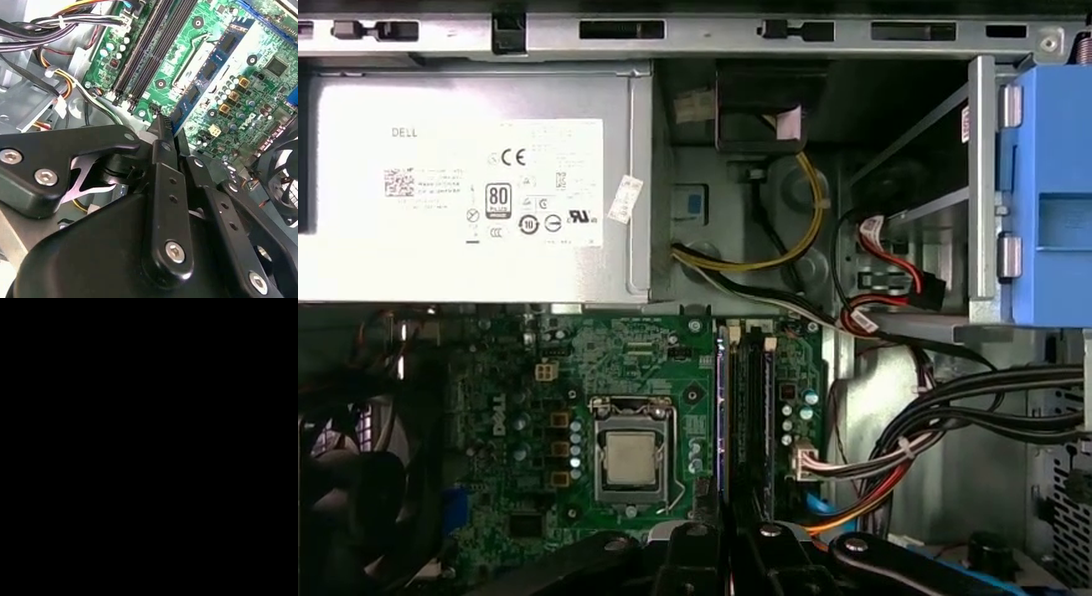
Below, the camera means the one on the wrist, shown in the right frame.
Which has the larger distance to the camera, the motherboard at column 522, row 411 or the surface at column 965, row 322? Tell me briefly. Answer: The motherboard at column 522, row 411 is farther.
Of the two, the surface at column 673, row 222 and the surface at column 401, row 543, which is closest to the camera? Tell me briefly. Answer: It's the surface at column 401, row 543.
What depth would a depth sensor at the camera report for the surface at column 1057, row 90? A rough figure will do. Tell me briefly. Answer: Looks like 6 inches.
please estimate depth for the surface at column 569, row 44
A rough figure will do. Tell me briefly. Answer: Somewhere near 6 inches.
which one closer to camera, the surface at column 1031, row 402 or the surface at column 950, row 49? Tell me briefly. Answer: It looks like the surface at column 950, row 49 is nearer.
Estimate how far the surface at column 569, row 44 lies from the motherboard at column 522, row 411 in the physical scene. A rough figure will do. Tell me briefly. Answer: They're about 9 inches apart.
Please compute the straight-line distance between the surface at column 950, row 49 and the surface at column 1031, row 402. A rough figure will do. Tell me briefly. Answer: 10 inches or so.
